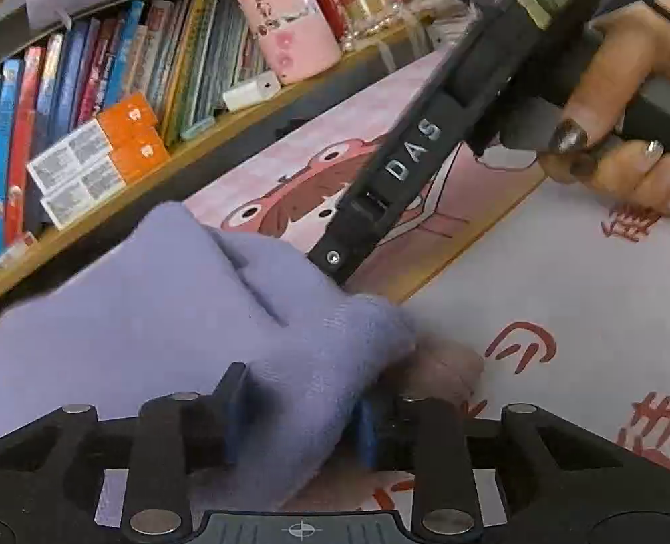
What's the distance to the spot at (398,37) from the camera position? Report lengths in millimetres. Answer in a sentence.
The distance from the camera to the spot at (398,37) is 579 millimetres.

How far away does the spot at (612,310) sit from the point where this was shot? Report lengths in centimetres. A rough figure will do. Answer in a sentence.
Relative to the camera, the spot at (612,310) sits at a depth of 17 centimetres.

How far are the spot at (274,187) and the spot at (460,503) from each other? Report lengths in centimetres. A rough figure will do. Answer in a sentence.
The vector from the spot at (274,187) to the spot at (460,503) has a length of 37 centimetres.

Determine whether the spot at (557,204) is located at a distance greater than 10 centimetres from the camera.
Yes.

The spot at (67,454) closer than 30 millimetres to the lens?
No.

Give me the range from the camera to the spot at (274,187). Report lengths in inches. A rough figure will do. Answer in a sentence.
The spot at (274,187) lies at roughly 16 inches from the camera.

